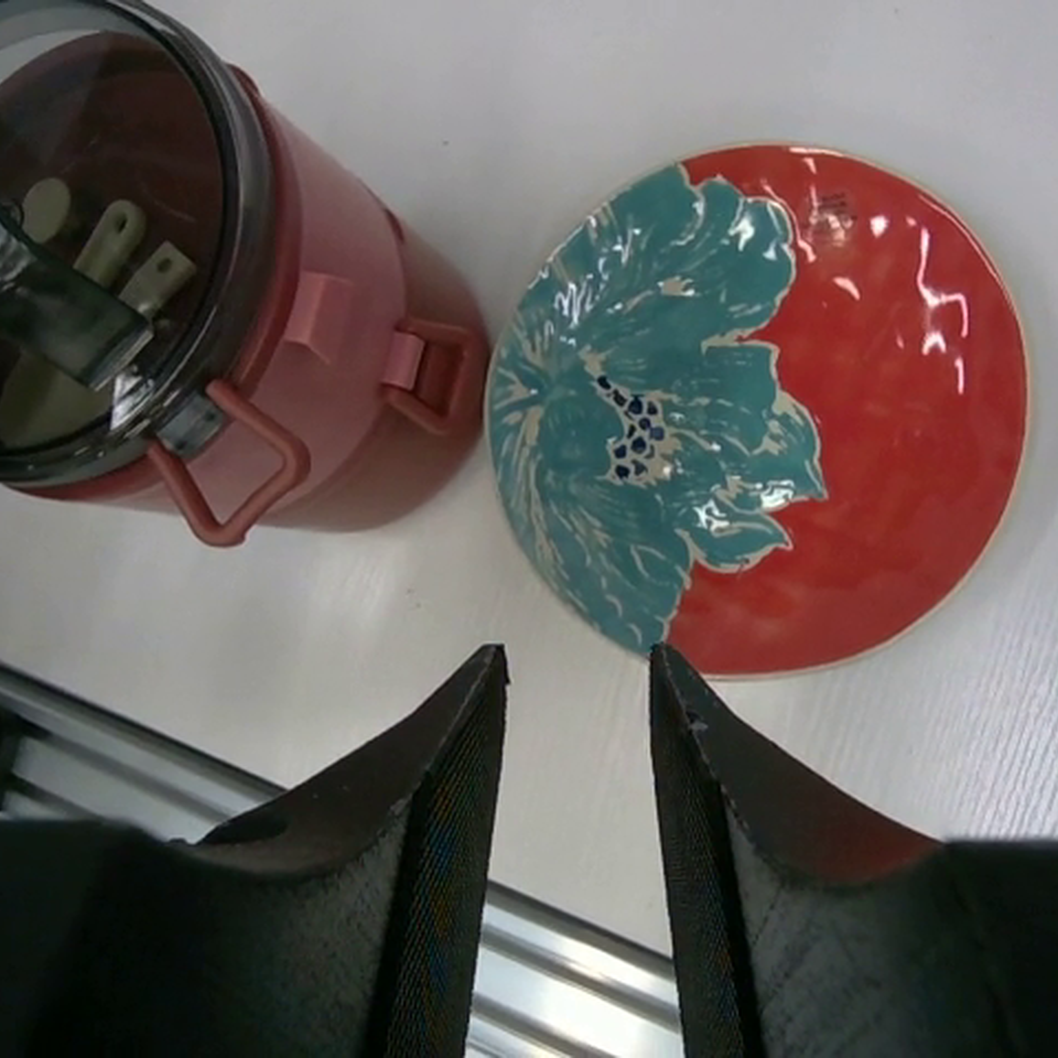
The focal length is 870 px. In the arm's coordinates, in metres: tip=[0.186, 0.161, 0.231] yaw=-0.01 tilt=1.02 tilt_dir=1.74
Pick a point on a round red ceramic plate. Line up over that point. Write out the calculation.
Round red ceramic plate: pixel (757, 406)
Going straight down, the gripper lands at: (721, 647)
Error right in the image ≈ 0.015 m
Error up in the image ≈ 0.097 m
Image right, in the arm's axes = (cos(yaw), sin(yaw)) = (cos(-0.01), sin(-0.01)) = (1.000, -0.010)
Image up, in the arm's axes = (-sin(yaw), cos(yaw)) = (0.010, 1.000)
Move = error right × image right + error up × image up = 0.015 × (1.000, -0.010) + 0.097 × (0.010, 1.000) = (0.016, 0.097) m
Goal = tip + move = (0.186, 0.161) + (0.016, 0.097) = (0.202, 0.258) m
Length of the move = √(0.016² + 0.097²) = 0.098 m
Lined up before the move (within 0.02 m)? 0.098 ≥ 0.02, so no
